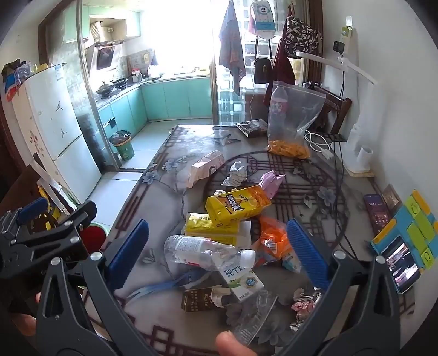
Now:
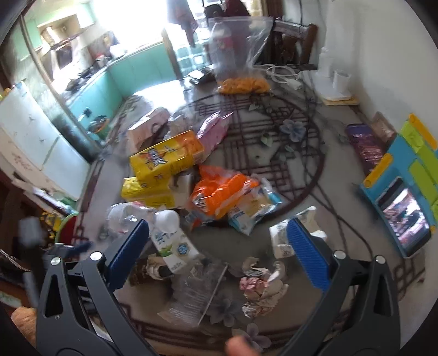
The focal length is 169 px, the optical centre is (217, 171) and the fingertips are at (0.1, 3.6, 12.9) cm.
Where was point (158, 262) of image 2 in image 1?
[222, 292]
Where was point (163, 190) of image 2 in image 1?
[231, 231]
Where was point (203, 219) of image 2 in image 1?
[268, 259]
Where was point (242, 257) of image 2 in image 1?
[292, 289]
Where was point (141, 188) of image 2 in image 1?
[211, 226]
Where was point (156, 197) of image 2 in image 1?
[220, 236]
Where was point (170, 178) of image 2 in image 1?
[238, 223]
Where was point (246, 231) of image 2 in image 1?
[297, 270]
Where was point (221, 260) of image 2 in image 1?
[272, 291]
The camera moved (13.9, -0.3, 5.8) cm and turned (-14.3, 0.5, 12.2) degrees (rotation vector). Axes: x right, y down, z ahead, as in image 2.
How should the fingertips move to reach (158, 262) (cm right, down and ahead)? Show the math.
Match in image 1: (222, 292)
Lens distortion: too large to triangulate
Depth by eye ≈ 22.7 cm
Right of the camera ≈ -9.5 cm
Down from the camera ≈ 14.4 cm
Offset = (right, down, depth) - fingertips = (-9.5, 14.4, 22.7) - (0.1, 3.6, 12.9) = (-9.6, 10.8, 9.8) cm
Would closing now pinch that exact spot? no
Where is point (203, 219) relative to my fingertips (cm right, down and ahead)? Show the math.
Match in image 1: (268, 259)
Lens distortion: too large to triangulate
Depth by eye ≈ 24.9 cm
Right of the camera ≈ -2.2 cm
Down from the camera ≈ 7.2 cm
Offset = (right, down, depth) - fingertips = (-2.2, 7.2, 24.9) - (0.1, 3.6, 12.9) = (-2.3, 3.6, 12.0) cm
Would closing now pinch that exact spot? no
